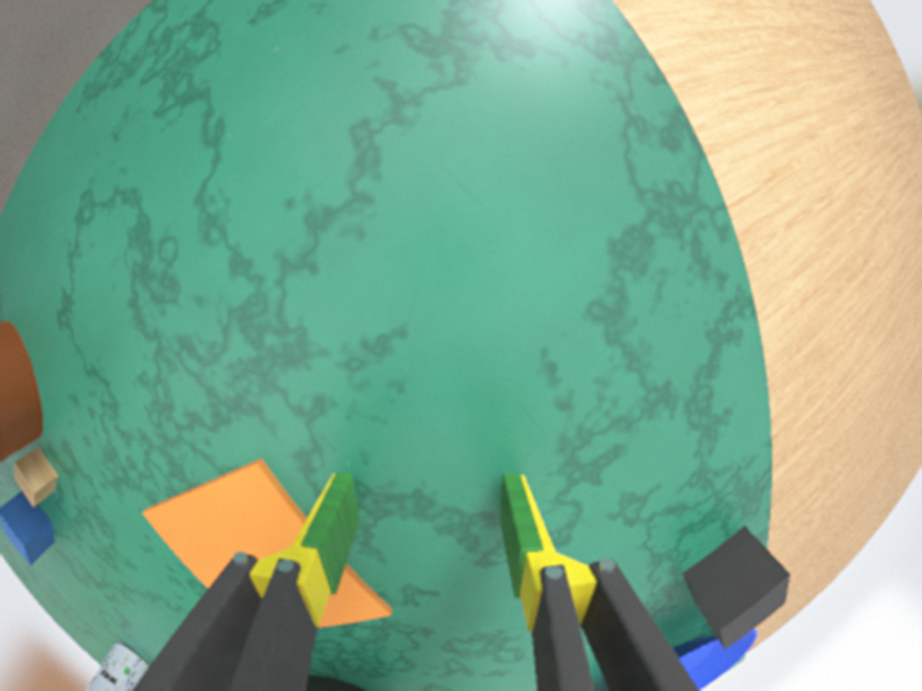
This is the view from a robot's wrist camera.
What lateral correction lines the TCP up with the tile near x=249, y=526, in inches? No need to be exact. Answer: Probably 3 in left.
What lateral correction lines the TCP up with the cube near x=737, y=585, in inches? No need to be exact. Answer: Probably 7 in right.
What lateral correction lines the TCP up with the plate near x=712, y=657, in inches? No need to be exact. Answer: Probably 10 in right.
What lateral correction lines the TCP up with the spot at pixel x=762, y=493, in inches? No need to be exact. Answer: Probably 8 in right.
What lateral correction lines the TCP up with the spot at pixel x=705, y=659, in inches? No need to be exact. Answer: Probably 10 in right.
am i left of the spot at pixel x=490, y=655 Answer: Yes
